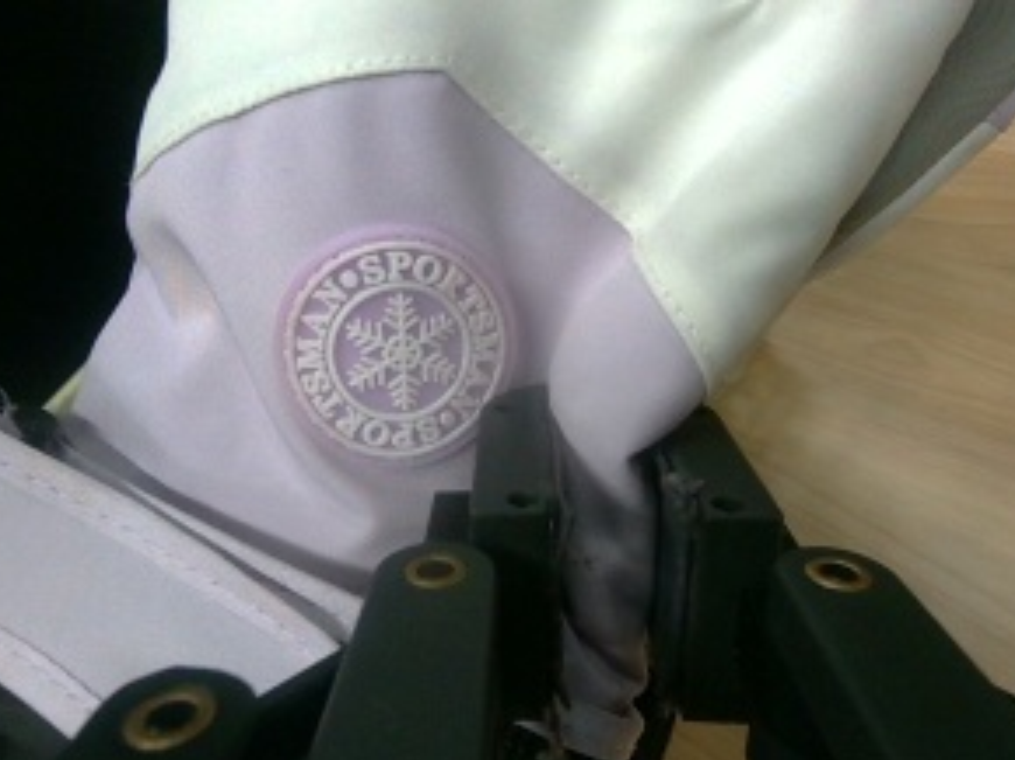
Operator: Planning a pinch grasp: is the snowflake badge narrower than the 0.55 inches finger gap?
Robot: no
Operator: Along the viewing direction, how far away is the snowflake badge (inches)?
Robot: The depth is 3.7 inches.
